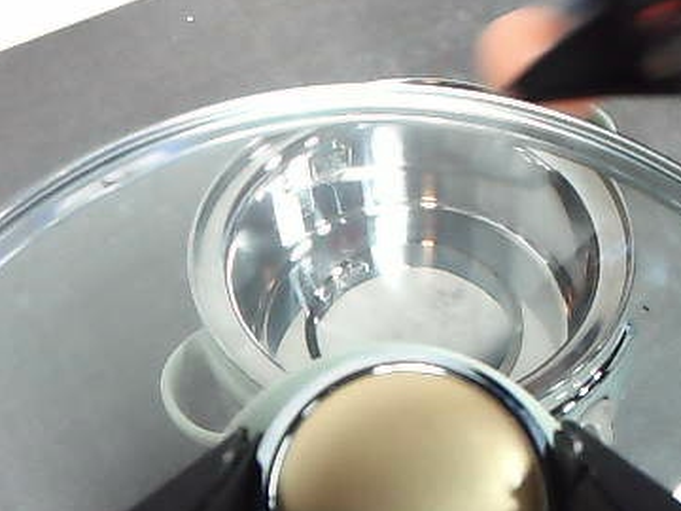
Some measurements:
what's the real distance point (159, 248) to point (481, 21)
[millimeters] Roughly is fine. 359 millimetres
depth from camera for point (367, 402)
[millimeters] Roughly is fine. 116 millimetres
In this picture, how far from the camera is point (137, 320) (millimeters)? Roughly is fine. 602 millimetres
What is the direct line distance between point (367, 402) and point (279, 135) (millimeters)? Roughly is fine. 115 millimetres
